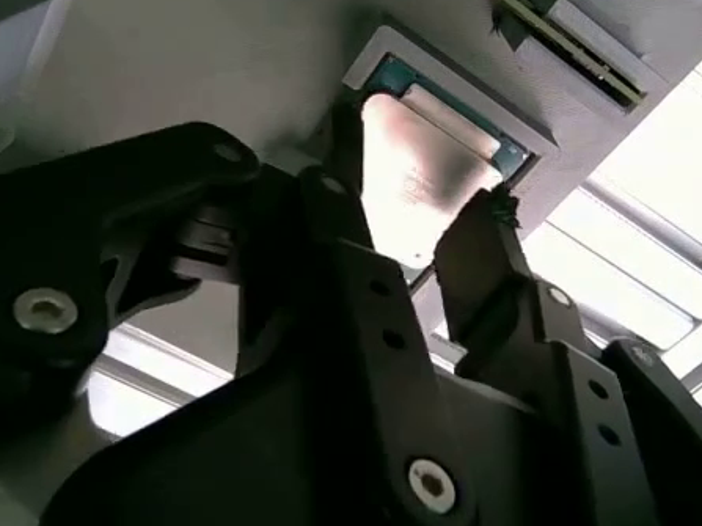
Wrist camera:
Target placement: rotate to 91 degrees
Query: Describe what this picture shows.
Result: A dark robot gripper with visible screws reaches toward a shiny, pale metal plate with teal edges set in a light grey frame, with bright white panels in the background.
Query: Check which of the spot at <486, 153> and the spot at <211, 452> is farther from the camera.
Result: The spot at <486, 153>
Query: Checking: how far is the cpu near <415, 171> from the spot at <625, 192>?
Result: 0.07 m
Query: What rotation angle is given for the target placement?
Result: The target placement angle is 91 degrees.
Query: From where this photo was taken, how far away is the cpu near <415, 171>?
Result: 0.16 m
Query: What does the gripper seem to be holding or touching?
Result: Possibly a shiny, pale metal plate between its fingertips, though contact isn't clear.
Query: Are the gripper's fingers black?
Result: Yes, they are black.
